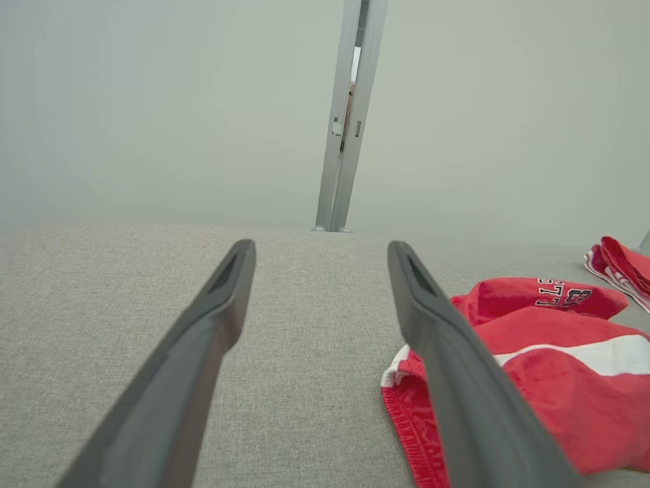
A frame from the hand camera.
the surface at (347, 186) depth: 79.9 centimetres
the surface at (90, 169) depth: 68.8 centimetres
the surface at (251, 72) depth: 64.8 centimetres
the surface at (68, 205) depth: 71.9 centimetres
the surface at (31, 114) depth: 61.6 centimetres
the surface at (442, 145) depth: 78.3 centimetres
